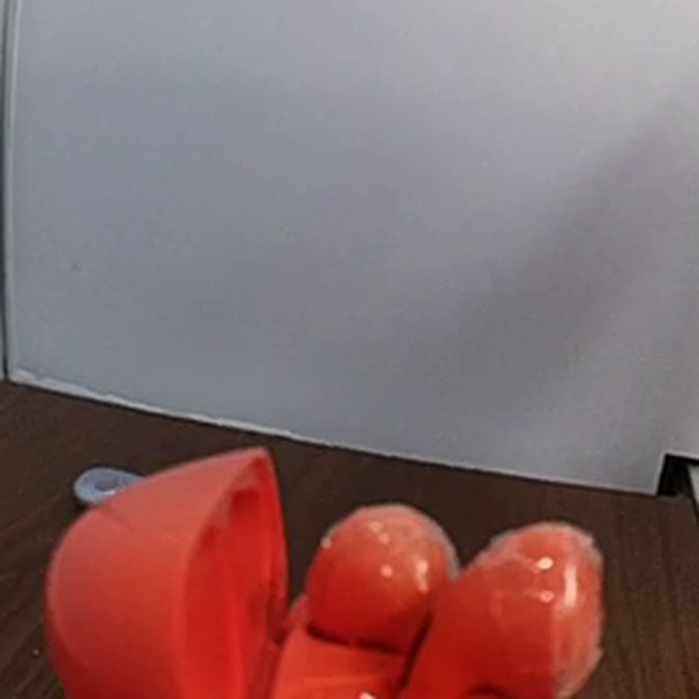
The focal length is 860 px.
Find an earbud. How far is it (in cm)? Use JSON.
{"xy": [382, 567], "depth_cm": 7.7}
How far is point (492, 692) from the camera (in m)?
0.067
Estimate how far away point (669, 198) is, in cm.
71.7
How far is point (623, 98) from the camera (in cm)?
70.8
